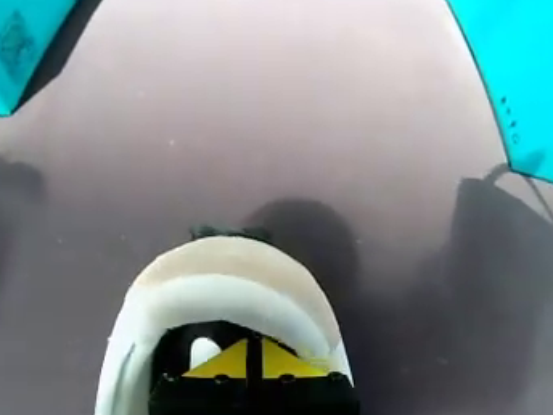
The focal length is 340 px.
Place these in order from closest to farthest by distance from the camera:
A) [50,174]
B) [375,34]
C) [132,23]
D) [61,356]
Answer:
1. [61,356]
2. [50,174]
3. [132,23]
4. [375,34]

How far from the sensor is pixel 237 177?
20.3 cm

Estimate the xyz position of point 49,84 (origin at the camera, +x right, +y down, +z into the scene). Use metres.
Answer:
(-0.176, -0.099, 0.209)

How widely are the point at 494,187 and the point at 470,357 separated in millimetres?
134

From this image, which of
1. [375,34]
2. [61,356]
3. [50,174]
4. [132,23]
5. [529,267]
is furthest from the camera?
[375,34]

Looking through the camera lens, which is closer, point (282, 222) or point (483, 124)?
point (282, 222)

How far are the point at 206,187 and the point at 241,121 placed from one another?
53 millimetres

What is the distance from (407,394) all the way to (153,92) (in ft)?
0.848

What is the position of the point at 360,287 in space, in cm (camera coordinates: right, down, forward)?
(5.0, 4.6, 19.1)

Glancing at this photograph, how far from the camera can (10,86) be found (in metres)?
0.182

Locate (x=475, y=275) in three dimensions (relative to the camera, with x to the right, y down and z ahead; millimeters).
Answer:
(139, 46, 204)

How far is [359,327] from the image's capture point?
18.2 cm

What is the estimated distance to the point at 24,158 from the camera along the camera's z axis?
186 mm

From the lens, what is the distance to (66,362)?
14.9 cm

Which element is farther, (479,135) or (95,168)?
(479,135)

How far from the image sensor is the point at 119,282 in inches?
6.73

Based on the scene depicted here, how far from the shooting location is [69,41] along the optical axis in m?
0.227

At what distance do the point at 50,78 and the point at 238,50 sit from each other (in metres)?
0.153

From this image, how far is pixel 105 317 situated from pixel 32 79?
0.660ft

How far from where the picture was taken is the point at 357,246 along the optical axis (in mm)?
199

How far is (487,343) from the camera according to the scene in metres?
0.188

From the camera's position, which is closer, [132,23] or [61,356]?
[61,356]

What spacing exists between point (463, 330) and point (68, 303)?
246 mm
